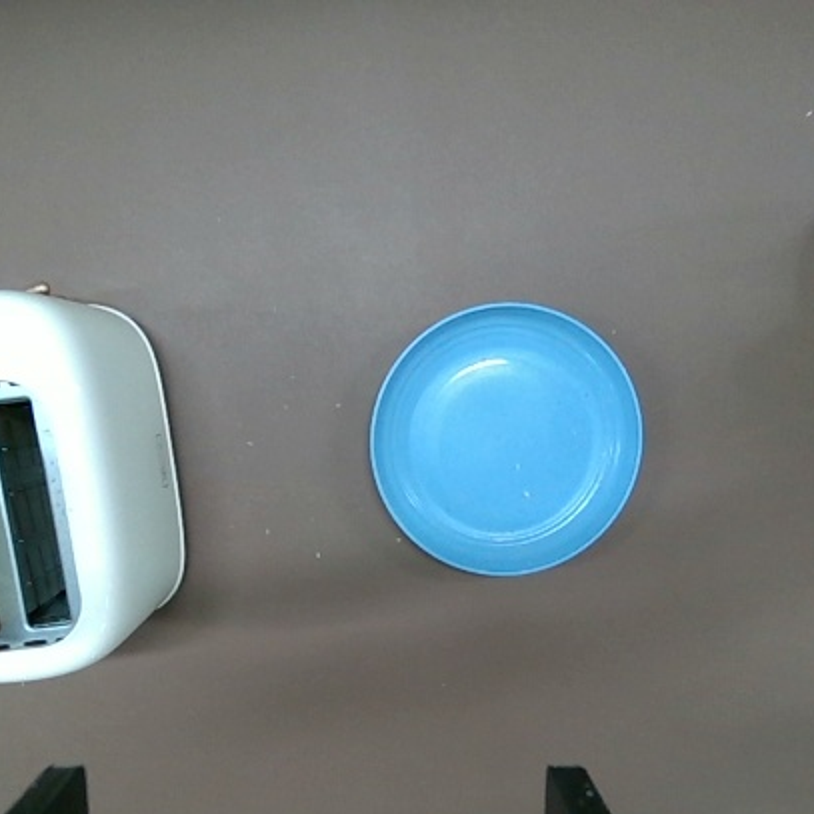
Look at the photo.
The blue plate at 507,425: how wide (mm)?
198 millimeters
